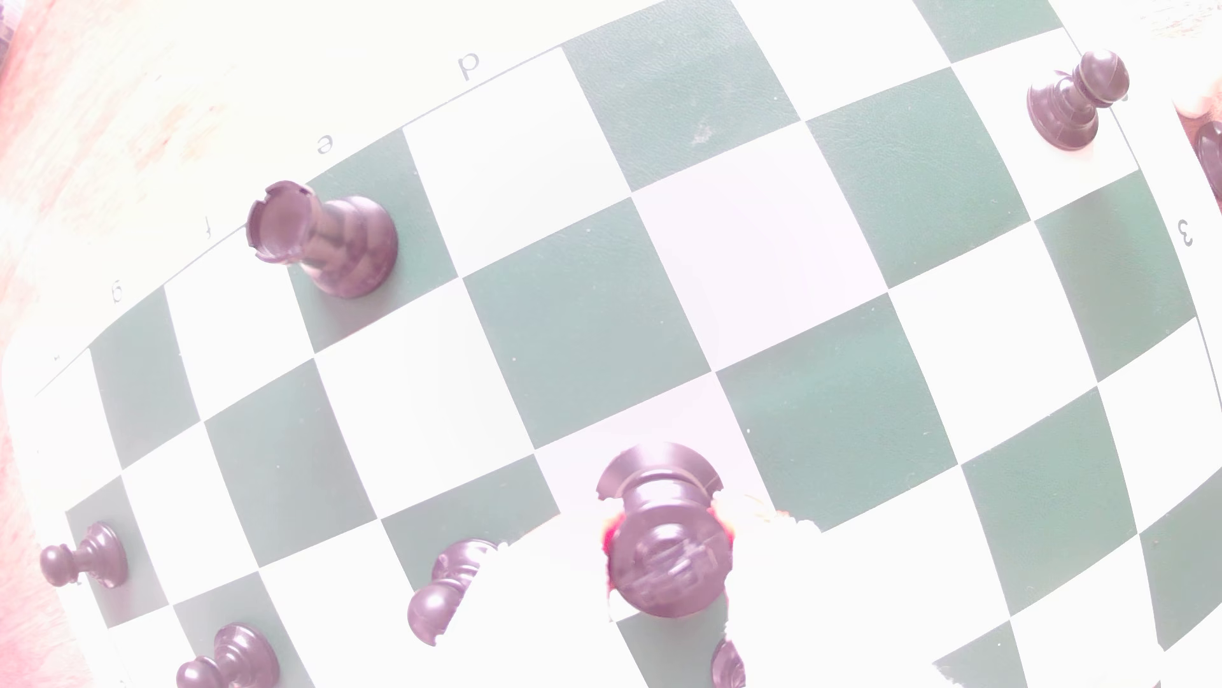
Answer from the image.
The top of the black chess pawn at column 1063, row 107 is 0.029 m above the tabletop.
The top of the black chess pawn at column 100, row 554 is 0.030 m above the tabletop.
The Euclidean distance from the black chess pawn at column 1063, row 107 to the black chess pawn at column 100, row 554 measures 0.256 m.
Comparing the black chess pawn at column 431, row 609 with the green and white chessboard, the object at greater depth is the green and white chessboard.
